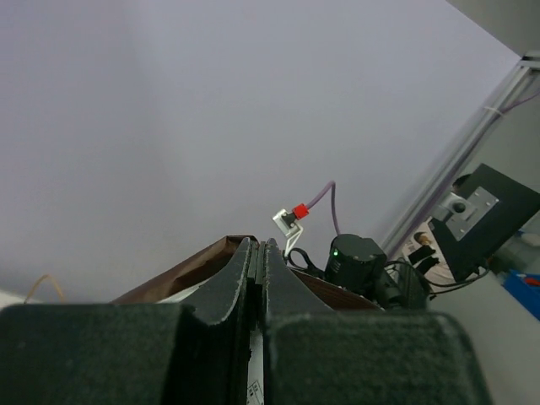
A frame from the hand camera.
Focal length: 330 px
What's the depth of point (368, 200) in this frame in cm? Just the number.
72.9
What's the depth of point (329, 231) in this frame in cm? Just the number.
75.7
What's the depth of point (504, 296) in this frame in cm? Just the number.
204.0
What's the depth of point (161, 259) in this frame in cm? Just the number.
75.9
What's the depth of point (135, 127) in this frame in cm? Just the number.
62.7
